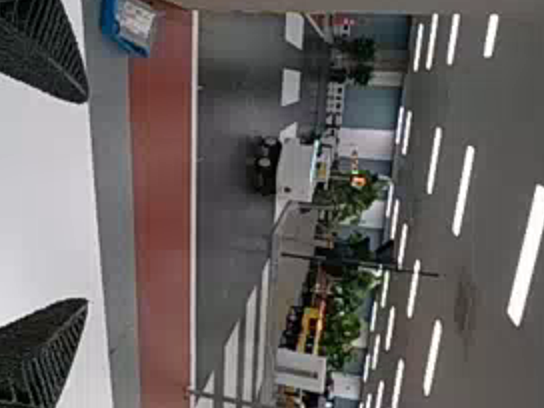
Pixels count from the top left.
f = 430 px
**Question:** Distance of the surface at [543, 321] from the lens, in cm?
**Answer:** 354.2 centimetres

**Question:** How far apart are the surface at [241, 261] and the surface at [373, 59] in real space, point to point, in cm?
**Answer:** 1085.1 centimetres

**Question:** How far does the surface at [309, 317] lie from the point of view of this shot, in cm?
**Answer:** 915.7 centimetres

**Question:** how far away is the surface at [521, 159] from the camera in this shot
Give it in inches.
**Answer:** 169.5 inches

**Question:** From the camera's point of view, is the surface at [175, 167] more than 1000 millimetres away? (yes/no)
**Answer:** yes

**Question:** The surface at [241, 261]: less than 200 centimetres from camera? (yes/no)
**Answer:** no

